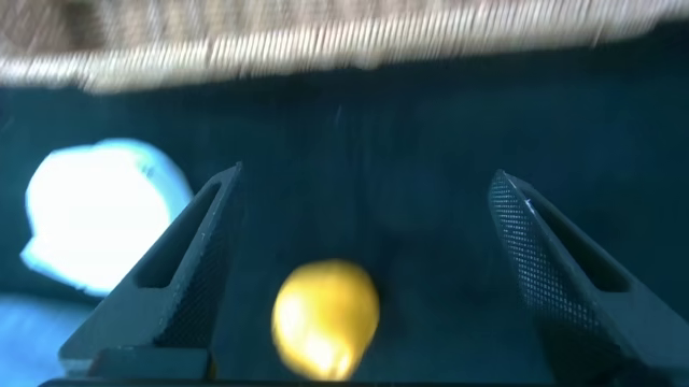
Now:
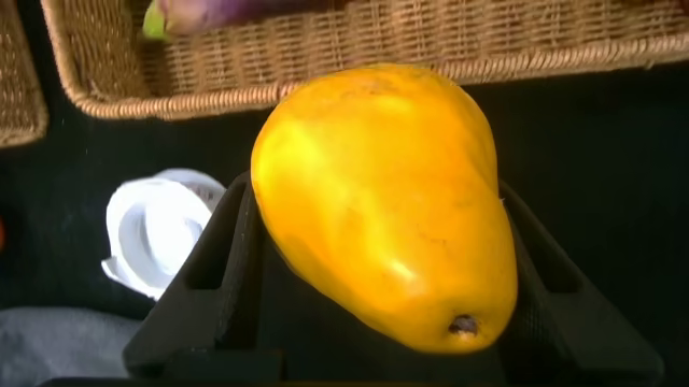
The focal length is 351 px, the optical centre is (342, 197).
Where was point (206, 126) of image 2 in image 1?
[145, 92]
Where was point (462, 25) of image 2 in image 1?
out of view
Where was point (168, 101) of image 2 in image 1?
[88, 56]
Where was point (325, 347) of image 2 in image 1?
hidden
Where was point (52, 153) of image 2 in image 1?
out of view
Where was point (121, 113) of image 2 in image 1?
[34, 69]
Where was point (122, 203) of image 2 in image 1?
[50, 175]
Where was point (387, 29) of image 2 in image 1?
out of view
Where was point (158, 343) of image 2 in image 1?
on the gripper
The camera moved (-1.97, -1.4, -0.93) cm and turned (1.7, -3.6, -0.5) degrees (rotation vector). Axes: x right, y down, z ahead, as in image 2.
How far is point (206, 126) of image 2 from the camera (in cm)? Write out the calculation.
Match in image 1: (145, 92)
Lens distortion: small
Corrected for the turn = (145, 92) rotated by (-1.7, 3.6, 0.5) degrees = (175, 105)
Shift in x = 175 − 206 = -31 px
Pixels from centre = 175 − 342 = -167 px
Depth = (focal length × move right − pixels from centre × move ahead) / shift = (351 × (-1.97) − (-167) × (-0.93)) / (-31) = (-691.47 − 155.31) / (-31) = -846.78 / (-31) = 27.3 cm
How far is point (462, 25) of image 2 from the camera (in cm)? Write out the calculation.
Match in image 1: out of view, so can't triangulate
Estimated depth ≈ 22.5 cm
